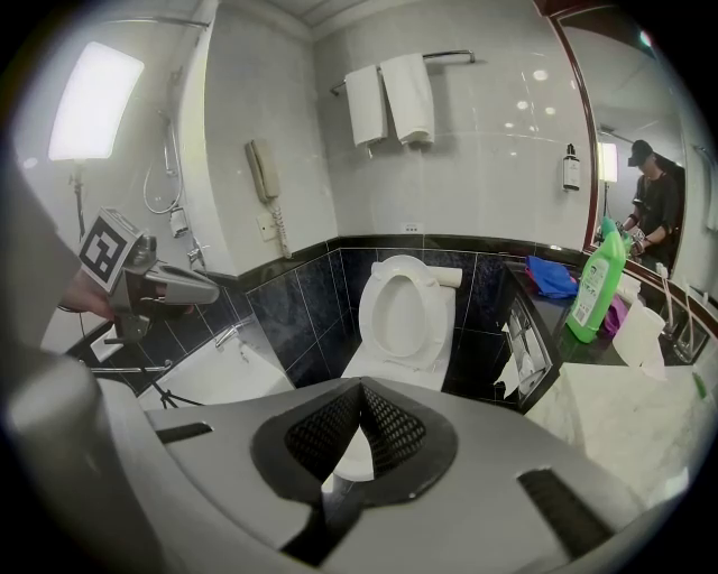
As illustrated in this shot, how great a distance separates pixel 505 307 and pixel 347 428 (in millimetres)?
731

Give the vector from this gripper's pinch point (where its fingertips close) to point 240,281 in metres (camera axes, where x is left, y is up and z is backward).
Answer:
(0.391, 0.078, -0.382)

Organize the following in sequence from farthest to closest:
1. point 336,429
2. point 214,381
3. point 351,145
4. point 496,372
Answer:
point 496,372 > point 214,381 > point 351,145 > point 336,429

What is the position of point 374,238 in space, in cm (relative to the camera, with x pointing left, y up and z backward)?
(-6.4, 25.5, -81.6)

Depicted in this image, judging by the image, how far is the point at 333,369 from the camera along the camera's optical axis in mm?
1048

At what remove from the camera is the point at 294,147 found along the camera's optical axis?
21.90 inches

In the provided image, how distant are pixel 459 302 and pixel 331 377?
894 mm

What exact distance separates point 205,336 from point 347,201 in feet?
4.062

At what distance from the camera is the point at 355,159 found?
666 mm

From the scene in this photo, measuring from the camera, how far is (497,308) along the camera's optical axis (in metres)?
0.645

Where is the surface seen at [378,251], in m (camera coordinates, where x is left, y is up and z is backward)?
(-0.089, 0.193, -0.841)

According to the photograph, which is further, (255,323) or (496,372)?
(496,372)

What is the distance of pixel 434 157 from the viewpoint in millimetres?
528

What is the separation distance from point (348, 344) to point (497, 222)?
1121 millimetres

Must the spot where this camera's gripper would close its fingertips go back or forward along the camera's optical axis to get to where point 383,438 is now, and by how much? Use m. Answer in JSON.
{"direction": "back", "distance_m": 0.030}

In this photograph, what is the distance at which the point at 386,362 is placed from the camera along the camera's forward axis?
0.724m

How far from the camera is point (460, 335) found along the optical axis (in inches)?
33.11

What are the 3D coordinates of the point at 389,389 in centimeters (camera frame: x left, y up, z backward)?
(-1.6, -5.6, -8.6)

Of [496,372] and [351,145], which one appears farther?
[496,372]

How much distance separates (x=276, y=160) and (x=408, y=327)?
2.735 ft

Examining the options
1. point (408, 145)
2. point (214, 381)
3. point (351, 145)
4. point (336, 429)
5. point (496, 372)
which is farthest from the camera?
point (496, 372)

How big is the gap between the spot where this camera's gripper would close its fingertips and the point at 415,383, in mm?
647

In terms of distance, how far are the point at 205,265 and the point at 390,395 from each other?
0.983m

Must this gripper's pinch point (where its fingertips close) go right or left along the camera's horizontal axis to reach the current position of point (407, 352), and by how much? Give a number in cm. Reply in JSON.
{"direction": "right", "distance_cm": 19.3}

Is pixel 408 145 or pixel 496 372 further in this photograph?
pixel 496 372

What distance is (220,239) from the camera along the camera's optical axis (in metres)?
0.436

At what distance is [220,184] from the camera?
0.371 m
